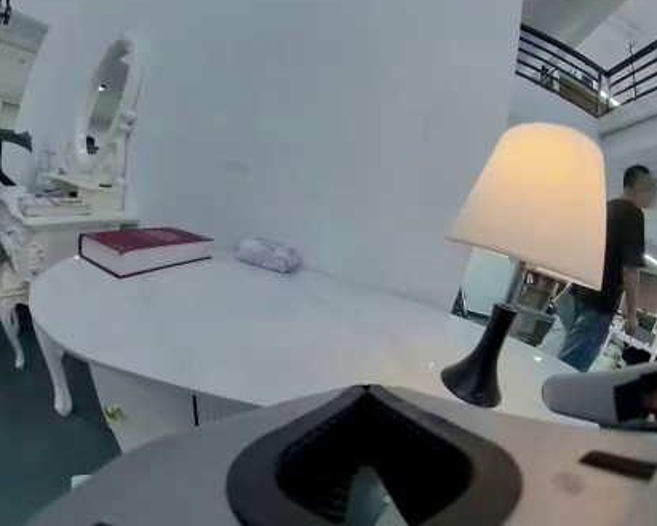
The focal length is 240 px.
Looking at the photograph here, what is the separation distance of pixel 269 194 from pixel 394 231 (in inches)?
16.06

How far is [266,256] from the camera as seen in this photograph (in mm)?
660

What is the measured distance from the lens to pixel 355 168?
69.3cm

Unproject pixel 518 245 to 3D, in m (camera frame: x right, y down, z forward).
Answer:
(0.184, -0.018, 0.193)

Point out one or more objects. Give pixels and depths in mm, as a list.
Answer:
- lamp (534,205): 189 mm

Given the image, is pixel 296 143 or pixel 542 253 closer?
pixel 542 253

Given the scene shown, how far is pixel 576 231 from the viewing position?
16.6 centimetres

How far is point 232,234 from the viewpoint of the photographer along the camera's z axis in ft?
2.638

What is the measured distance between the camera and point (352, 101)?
0.660 meters

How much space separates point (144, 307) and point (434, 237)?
706mm

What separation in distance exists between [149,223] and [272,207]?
0.564m

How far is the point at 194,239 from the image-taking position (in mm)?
605

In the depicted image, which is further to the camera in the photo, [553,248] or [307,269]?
[307,269]

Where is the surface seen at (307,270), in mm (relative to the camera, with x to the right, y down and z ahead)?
(-65, 25, 755)

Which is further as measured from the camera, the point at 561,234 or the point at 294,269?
the point at 294,269

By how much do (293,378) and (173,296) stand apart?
26.4 centimetres

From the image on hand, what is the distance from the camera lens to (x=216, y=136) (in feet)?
2.517

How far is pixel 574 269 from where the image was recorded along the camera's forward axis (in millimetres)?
163
